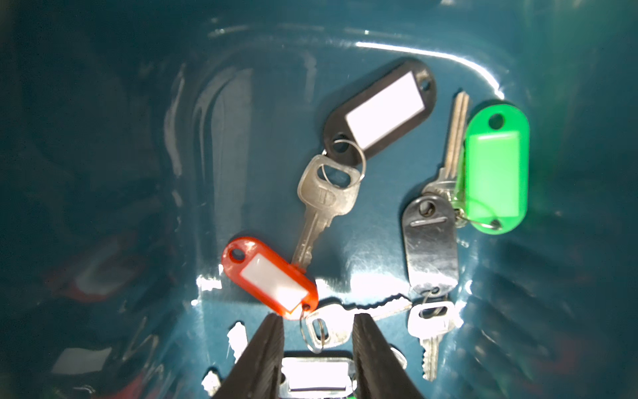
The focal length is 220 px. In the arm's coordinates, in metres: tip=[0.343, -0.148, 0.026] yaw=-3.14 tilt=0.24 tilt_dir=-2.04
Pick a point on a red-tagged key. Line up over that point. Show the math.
Red-tagged key: at (262, 273)
Going straight down, the gripper lands at: (315, 306)
Offset right in the picture ≈ -0.023 m
Offset up in the picture ≈ 0.018 m
Picture right, in the arm's axes = (cos(yaw), sin(yaw)) = (cos(-3.14), sin(-3.14)) = (-1.000, -0.002)
Picture up, in the arm's axes = (-sin(yaw), cos(yaw)) = (0.002, -1.000)
Move = offset right · picture right + offset up · picture up = -0.023 · (-1.000, -0.002) + 0.018 · (0.002, -1.000) = (0.023, -0.018) m
Goal = tip + move = (0.343, -0.148) + (0.023, -0.018) = (0.366, -0.166) m
Distance to move = √(0.023² + (-0.018)²) = 0.029 m
Lined up to begin with (within 0.02 m)? 0.029 ≥ 0.02, so no
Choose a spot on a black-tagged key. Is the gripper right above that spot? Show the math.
Black-tagged key: at (373, 119)
Going straight down, the gripper lands at: (315, 306)
Offset right in the picture ≈ 0.022 m
Offset up in the picture ≈ 0.078 m
Picture right, in the arm's axes = (cos(yaw), sin(yaw)) = (cos(-3.14), sin(-3.14)) = (-1.000, -0.002)
Picture up, in the arm's axes = (-sin(yaw), cos(yaw)) = (0.002, -1.000)
Move = offset right · picture right + offset up · picture up = 0.022 · (-1.000, -0.002) + 0.078 · (0.002, -1.000) = (-0.022, -0.078) m
Goal = tip + move = (0.343, -0.148) + (-0.022, -0.078) = (0.321, -0.226) m
Distance to move = √((-0.022)² + (-0.078)²) = 0.081 m
Lined up (within 0.02 m)? 0.081 ≥ 0.02, so no
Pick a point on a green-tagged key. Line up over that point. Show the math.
Green-tagged key: at (497, 136)
Going straight down, the gripper lands at: (315, 306)
Offset right in the picture ≈ 0.073 m
Offset up in the picture ≈ 0.072 m
Picture right, in the arm's axes = (cos(yaw), sin(yaw)) = (cos(-3.14), sin(-3.14)) = (-1.000, -0.002)
Picture up, in the arm's axes = (-sin(yaw), cos(yaw)) = (0.002, -1.000)
Move = offset right · picture right + offset up · picture up = 0.073 · (-1.000, -0.002) + 0.072 · (0.002, -1.000) = (-0.073, -0.072) m
Goal = tip + move = (0.343, -0.148) + (-0.073, -0.072) = (0.270, -0.220) m
Distance to move = √((-0.073)² + (-0.072)²) = 0.103 m
Lined up to begin with (within 0.02 m)? 0.103 ≥ 0.02, so no
